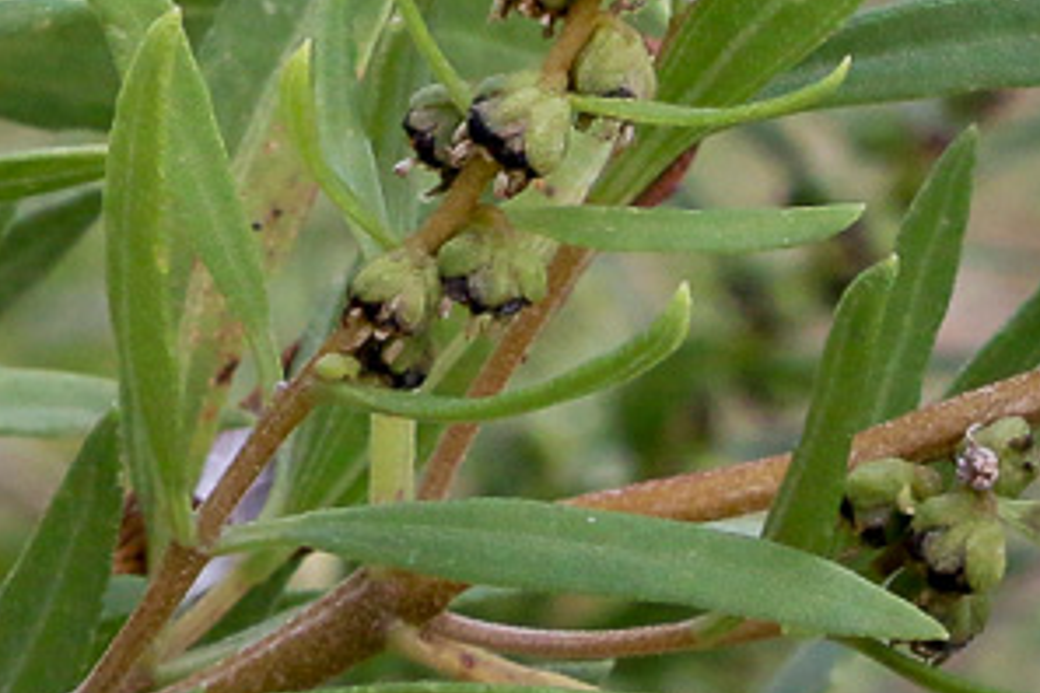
Along the camera's viewing axis, the cluster of buds near column 943, row 526 is 0.21 m out.
Of point column 470, row 271 and point column 22, row 635, the one farther from the camera is point column 22, row 635.
The distance of point column 127, row 295 from the cluster of buds near column 943, row 526 is about 0.04 m.
Point column 936, row 467 is at a depth of 0.21 m.
In the real scene, point column 22, row 635 and point column 470, row 271 are separated by 0.05 m, point to point.
